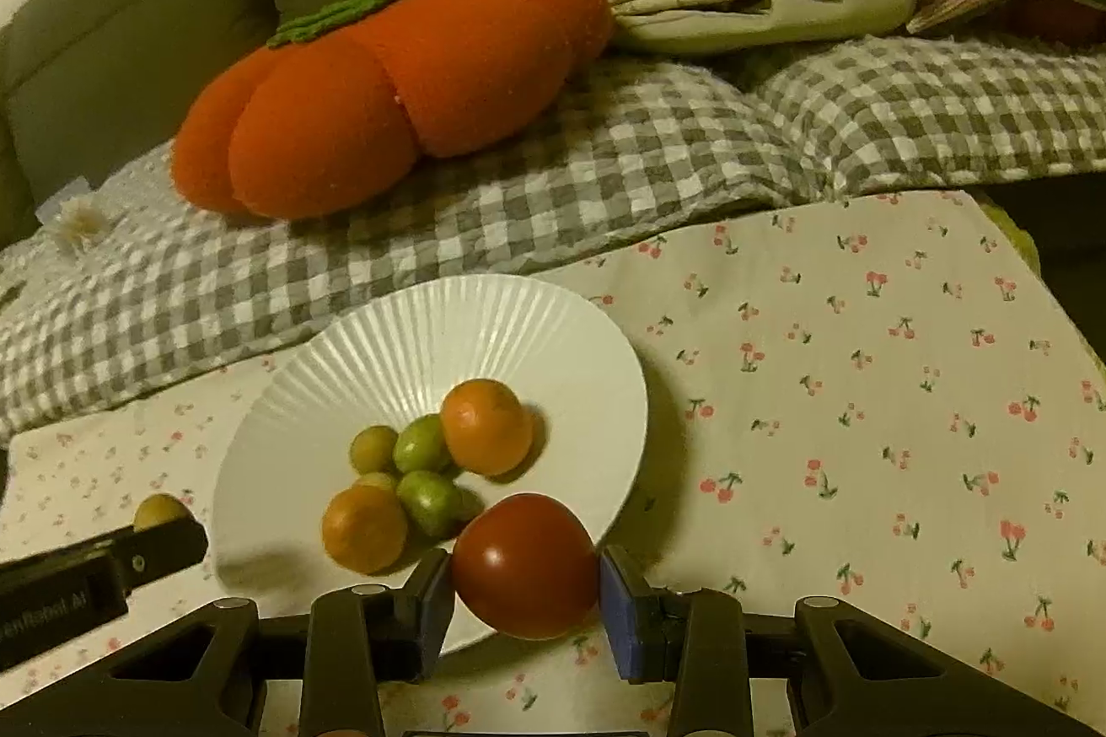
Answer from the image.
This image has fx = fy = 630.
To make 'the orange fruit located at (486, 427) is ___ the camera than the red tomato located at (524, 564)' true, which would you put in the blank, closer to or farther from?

Farther from

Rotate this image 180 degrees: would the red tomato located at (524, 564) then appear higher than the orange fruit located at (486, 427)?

Yes

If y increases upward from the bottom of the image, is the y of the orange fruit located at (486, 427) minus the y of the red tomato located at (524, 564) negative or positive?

Positive

